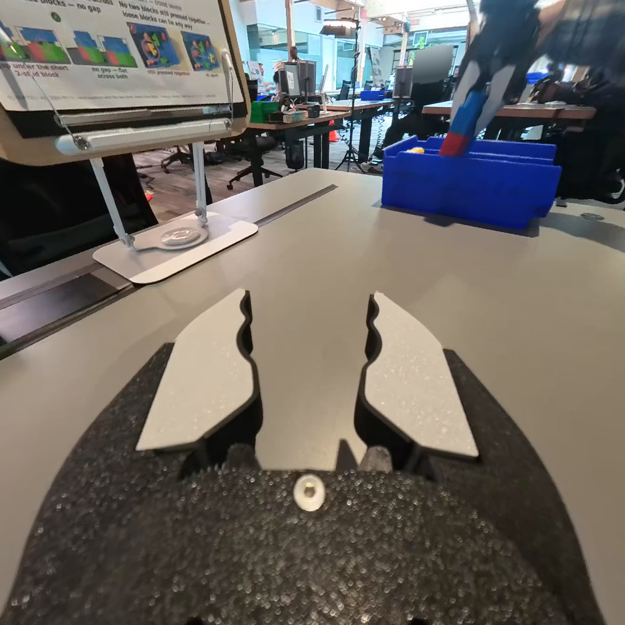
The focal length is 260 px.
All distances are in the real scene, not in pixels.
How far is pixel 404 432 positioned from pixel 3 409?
12.35 inches

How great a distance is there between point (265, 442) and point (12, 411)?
209 mm

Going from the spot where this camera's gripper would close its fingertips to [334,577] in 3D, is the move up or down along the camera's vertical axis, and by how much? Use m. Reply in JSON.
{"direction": "down", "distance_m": 0.050}

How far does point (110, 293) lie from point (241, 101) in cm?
33.9

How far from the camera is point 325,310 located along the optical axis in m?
0.30

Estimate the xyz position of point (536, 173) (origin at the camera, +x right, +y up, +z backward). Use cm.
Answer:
(34.2, 21.2, -40.0)

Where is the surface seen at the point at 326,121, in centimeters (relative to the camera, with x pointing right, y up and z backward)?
(14.3, 189.3, -259.5)

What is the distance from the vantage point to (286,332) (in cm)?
27.6

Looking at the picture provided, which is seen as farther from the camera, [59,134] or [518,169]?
[518,169]

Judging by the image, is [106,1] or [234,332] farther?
[106,1]

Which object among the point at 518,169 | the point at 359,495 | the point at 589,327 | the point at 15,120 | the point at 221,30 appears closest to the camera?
the point at 359,495

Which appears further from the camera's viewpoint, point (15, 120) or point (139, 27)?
point (139, 27)

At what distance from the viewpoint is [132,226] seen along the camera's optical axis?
40.38 inches

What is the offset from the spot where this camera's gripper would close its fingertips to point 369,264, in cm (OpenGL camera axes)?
(8.4, 6.0, -23.7)

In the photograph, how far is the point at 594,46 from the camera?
0.37 meters

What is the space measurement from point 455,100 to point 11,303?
72.6 centimetres

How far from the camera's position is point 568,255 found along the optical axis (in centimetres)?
39.2

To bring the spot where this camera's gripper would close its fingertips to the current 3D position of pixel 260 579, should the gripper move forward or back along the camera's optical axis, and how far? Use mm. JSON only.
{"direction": "back", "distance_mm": 104}

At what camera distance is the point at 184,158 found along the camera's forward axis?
396.6cm

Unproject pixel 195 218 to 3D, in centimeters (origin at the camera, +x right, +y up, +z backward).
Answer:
(-22.6, 18.2, -50.7)

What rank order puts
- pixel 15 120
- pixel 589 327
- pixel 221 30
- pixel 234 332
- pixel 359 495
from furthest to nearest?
pixel 221 30 → pixel 589 327 → pixel 15 120 → pixel 234 332 → pixel 359 495

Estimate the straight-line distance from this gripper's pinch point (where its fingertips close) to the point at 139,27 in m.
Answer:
0.38

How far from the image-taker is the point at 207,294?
329mm

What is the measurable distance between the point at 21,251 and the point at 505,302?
1218 mm

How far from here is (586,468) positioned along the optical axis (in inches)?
6.89

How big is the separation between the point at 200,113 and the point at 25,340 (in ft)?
1.12

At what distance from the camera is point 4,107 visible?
8.80 inches
